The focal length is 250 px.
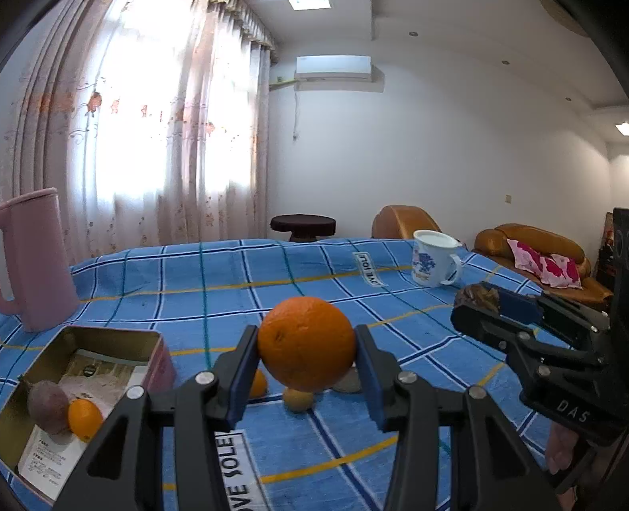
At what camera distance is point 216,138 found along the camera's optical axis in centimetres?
157.7

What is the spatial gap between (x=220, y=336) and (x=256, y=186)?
7.311 ft

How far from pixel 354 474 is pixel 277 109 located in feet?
9.46

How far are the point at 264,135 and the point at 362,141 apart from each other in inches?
39.62

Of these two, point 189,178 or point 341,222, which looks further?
point 341,222

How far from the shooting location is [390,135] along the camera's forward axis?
2.24 m

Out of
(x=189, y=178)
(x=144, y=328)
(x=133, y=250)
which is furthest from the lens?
(x=189, y=178)

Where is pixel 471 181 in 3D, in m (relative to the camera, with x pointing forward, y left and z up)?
(2.195, -1.734, 0.842)

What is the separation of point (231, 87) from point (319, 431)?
2223mm

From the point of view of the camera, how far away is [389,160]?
2.32 m

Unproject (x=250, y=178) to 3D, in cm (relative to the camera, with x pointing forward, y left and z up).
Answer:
(216.2, 59.5, 72.8)

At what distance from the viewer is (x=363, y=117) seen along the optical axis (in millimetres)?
2240

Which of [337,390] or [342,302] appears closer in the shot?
[337,390]

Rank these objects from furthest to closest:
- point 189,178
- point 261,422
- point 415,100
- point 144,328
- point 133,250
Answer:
point 415,100, point 189,178, point 133,250, point 144,328, point 261,422

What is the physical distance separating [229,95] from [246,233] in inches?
50.01

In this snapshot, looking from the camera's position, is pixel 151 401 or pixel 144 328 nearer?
pixel 151 401

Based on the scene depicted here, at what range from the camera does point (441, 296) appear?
1.353 feet

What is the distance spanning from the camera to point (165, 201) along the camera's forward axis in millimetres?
1206

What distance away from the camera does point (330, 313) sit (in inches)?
4.17

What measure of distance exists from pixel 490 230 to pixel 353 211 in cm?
155.9

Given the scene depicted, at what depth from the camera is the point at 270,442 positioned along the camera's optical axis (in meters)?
0.14

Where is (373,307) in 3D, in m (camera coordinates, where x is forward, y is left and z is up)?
(0.363, -0.092, -0.079)

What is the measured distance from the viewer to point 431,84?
1972 mm
